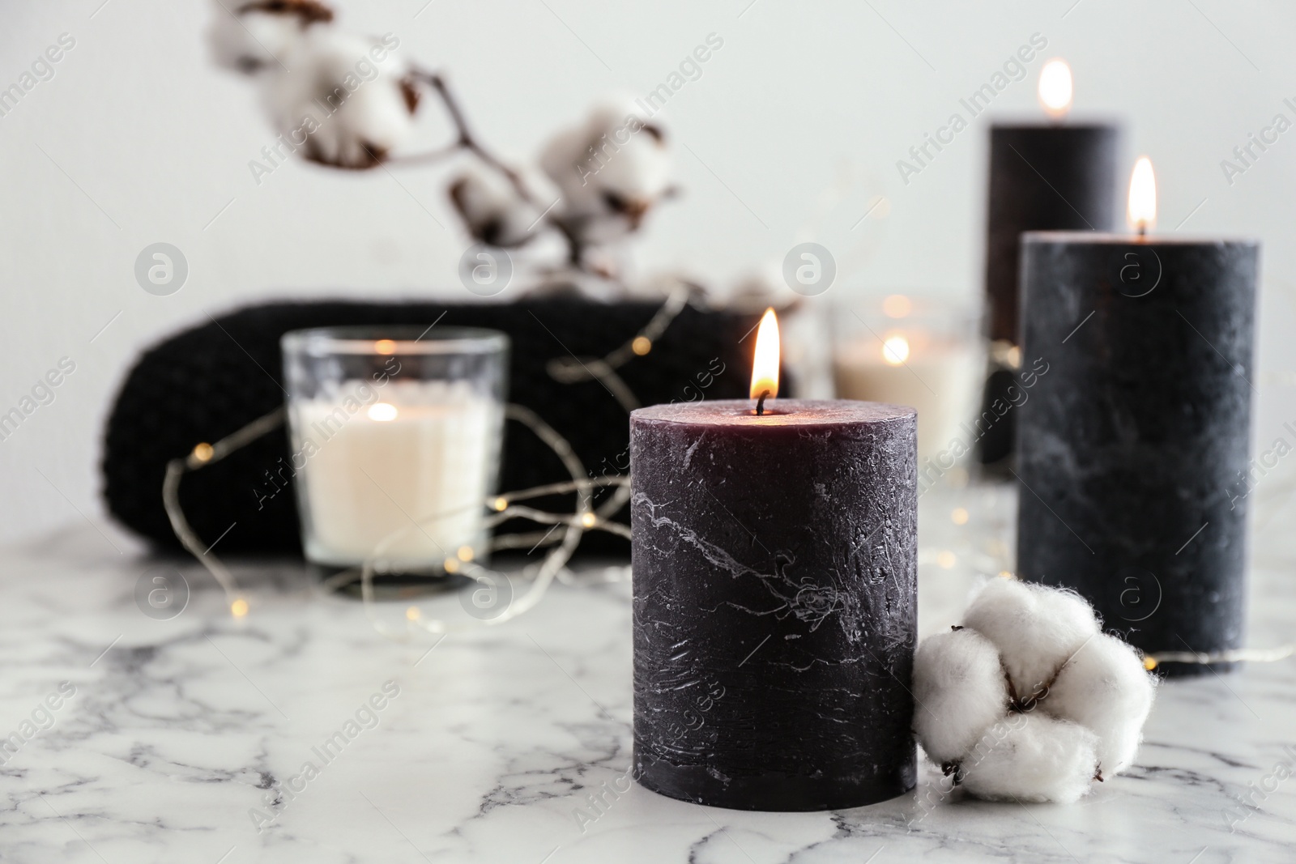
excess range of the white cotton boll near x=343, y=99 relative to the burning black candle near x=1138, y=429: 4.4 in
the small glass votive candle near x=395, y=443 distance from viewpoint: 25.6 in
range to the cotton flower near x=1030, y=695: 19.0 in
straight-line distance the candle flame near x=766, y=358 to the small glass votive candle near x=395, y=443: 8.0 in
